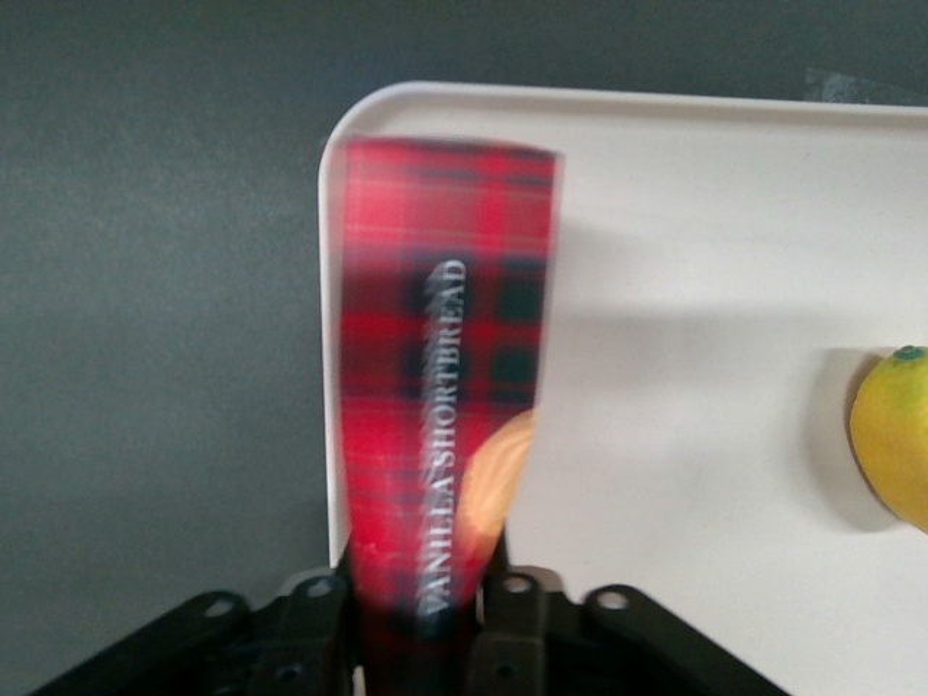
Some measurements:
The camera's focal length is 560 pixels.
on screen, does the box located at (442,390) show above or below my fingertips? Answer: above
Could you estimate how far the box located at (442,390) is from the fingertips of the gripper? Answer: around 72 mm
